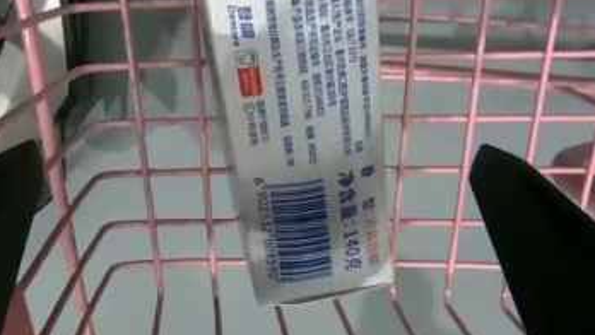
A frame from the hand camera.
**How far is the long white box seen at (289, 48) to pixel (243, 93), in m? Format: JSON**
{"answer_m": 0.016}

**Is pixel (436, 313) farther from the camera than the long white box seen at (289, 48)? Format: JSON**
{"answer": true}

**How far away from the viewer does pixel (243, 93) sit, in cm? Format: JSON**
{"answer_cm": 14.2}

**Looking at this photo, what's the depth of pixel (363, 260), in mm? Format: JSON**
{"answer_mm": 167}

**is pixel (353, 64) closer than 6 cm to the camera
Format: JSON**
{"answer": false}

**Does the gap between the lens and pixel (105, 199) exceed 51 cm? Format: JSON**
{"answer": true}

